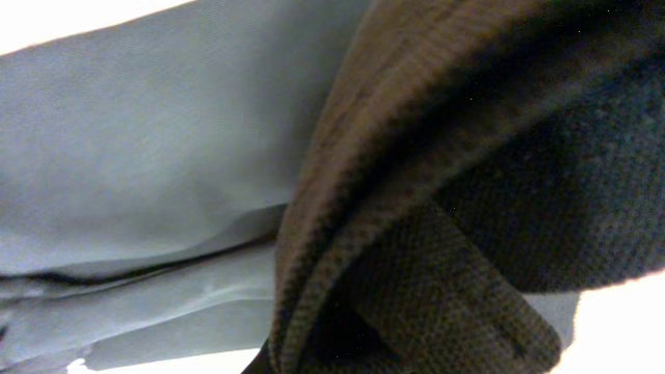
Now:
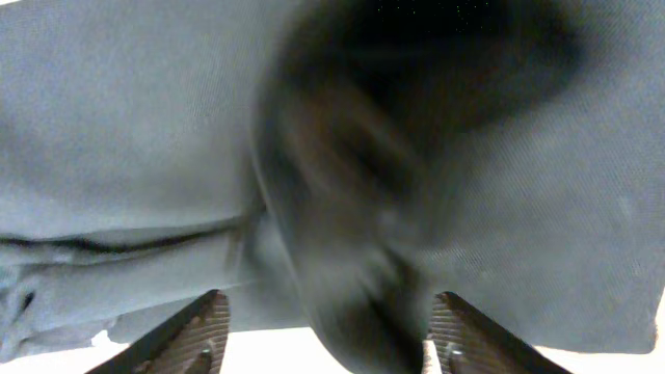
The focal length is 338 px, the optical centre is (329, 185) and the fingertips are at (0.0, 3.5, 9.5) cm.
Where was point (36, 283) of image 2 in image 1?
[9, 317]
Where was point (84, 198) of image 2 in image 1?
[55, 234]
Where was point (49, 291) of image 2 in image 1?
[21, 324]
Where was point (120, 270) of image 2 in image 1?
[91, 301]
